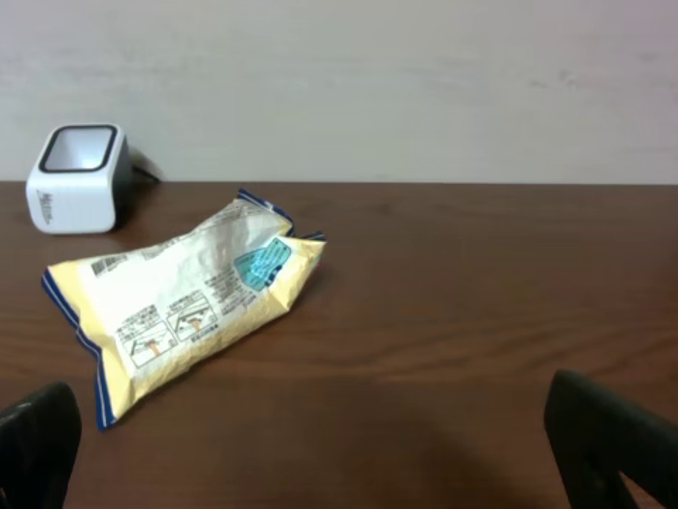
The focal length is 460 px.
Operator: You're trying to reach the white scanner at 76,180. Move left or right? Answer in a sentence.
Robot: The white scanner at 76,180 lies to the gripper's left.
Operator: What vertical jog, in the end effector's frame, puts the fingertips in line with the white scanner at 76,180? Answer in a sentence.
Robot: Move 5.4 cm down.
